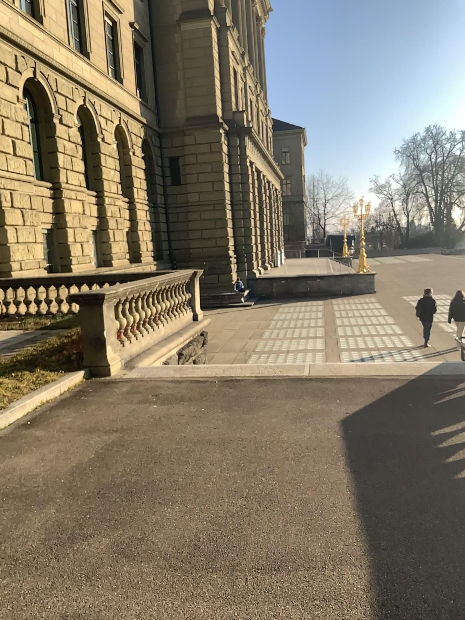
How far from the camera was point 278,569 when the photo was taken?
2.45 metres

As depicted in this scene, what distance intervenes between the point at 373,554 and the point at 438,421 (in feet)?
6.50

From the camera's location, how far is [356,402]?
15.9ft

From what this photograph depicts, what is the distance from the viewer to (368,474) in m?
3.37

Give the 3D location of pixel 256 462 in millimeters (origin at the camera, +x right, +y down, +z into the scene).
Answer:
(179, 1127, 3650)

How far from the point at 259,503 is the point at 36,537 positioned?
1.26m

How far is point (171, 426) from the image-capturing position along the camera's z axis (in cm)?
444

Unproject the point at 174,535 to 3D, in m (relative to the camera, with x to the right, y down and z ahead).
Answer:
(-0.31, 1.25, 2.78)

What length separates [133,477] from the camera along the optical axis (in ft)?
11.5

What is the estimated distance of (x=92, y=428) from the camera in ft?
14.6

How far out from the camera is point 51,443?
4.16m

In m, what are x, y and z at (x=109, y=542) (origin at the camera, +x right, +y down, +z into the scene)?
(-0.65, 1.27, 2.74)

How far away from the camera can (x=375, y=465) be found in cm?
350

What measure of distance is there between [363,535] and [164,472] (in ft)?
4.74

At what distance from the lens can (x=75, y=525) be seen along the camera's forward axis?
115 inches
